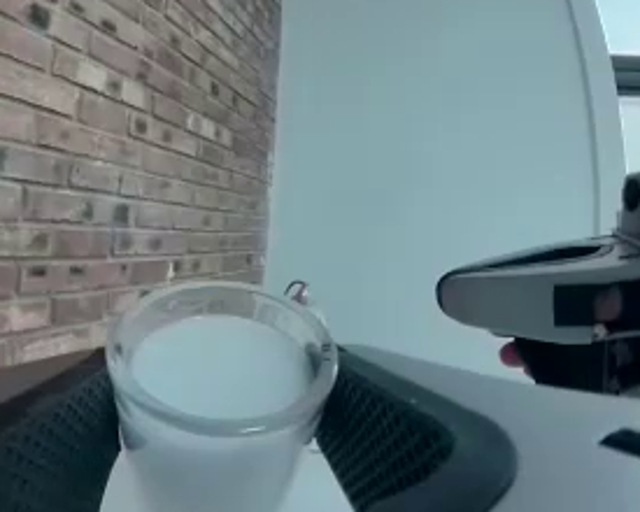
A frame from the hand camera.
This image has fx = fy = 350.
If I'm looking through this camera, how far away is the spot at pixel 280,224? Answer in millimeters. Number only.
1240
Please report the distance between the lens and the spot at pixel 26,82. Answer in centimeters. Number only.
34.2
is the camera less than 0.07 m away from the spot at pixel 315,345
No
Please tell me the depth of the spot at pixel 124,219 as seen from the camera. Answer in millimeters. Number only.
587
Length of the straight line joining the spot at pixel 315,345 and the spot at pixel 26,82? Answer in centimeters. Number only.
54.1
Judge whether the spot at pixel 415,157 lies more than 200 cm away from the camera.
No
